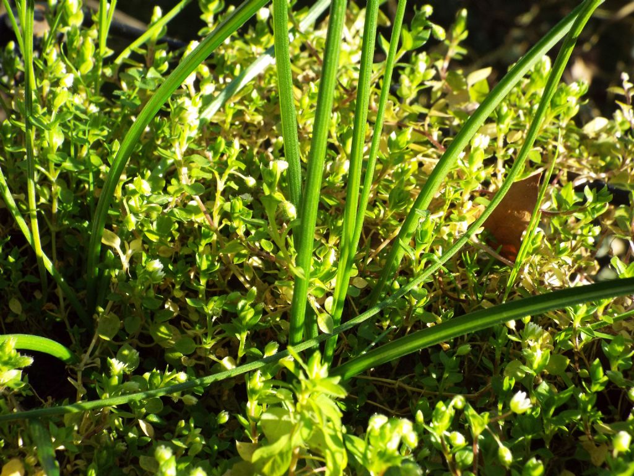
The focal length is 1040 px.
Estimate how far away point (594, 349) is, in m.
0.336
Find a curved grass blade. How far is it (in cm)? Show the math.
Pixel: (531, 226)
Opposite edges: (504, 299), (560, 132)
Size in pixels = √((560 − 504)² + (299 − 132)²) = 176 px
Actual size ≈ 5.5 cm
Distance from the camera = focal length × actual size ÷ size in pixels = 1040 × 5.5 ÷ 176 = 32.5 cm
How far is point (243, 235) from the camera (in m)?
0.330
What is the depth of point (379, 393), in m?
0.332
